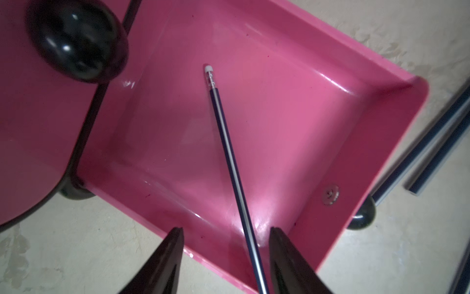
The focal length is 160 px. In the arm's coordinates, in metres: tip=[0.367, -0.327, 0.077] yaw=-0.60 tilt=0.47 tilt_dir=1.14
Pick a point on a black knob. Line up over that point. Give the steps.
Black knob: at (76, 31)
Where the gripper would land: (234, 203)
Gap right in the image ≈ -0.050 m
Gap up in the image ≈ 0.088 m
Image right, in the arm's axes = (cos(yaw), sin(yaw)) = (cos(-0.60), sin(-0.60)) = (0.825, -0.565)
Image up, in the arm's axes = (-sin(yaw), cos(yaw)) = (0.565, 0.825)
Move = gap right × image right + gap up × image up = -0.050 × (0.825, -0.565) + 0.088 × (0.565, 0.825) = (0.008, 0.101) m
Goal = tip + move = (0.367, -0.327) + (0.008, 0.101) = (0.375, -0.226) m
Length of the move = √(0.008² + 0.101²) = 0.101 m
Lined up before moving (within 0.02 m)? 0.101 ≥ 0.02, so no
